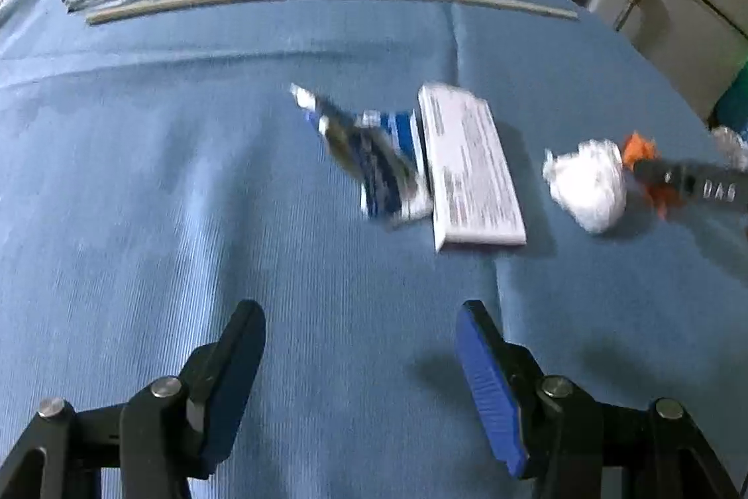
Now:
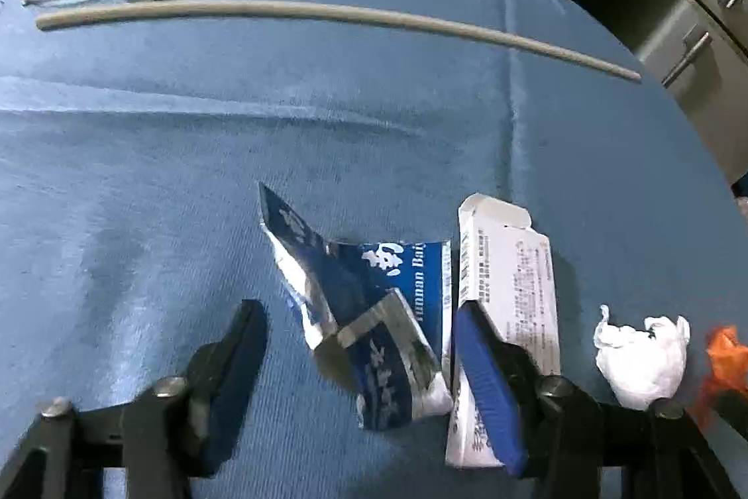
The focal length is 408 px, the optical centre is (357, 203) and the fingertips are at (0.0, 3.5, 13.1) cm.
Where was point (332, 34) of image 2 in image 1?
[314, 4]
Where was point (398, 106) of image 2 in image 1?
[367, 41]
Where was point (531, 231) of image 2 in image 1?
[472, 99]
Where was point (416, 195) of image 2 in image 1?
[387, 89]
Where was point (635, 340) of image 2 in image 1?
[573, 162]
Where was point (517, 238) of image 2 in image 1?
[462, 103]
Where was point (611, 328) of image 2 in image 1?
[554, 161]
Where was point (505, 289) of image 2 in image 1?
[458, 138]
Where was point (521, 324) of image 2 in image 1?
[474, 162]
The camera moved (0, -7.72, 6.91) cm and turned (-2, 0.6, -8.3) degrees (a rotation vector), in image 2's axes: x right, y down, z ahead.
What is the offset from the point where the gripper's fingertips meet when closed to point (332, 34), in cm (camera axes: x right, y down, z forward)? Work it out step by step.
Match in image 1: (314, 4)
Lens distortion: too large to triangulate
Depth by eye ~ 23.9 cm
Right of the camera ~ -1.5 cm
Down from the camera ~ -10.6 cm
Offset = (right, down, depth) - fingertips = (-1.5, -10.6, 23.9) - (0.0, 3.5, 13.1) = (-1.5, -14.1, 10.8) cm
If I closed now, would that point be between the fingertips? no
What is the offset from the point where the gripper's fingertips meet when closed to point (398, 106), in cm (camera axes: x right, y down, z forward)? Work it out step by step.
Match in image 1: (367, 41)
Lens distortion: too large to triangulate
Depth by eye ~ 21.9 cm
Right of the camera = (x - centre x) * depth / focal length = (398 - 357) * 21.9 / 408 = 2.2 cm
Down from the camera = (y - centre y) * depth / focal length = (106 - 203) * 21.9 / 408 = -5.2 cm
Offset = (right, down, depth) - fingertips = (2.2, -5.2, 21.9) - (0.0, 3.5, 13.1) = (2.2, -8.7, 8.8) cm
If I closed now, would that point be between the fingertips? no
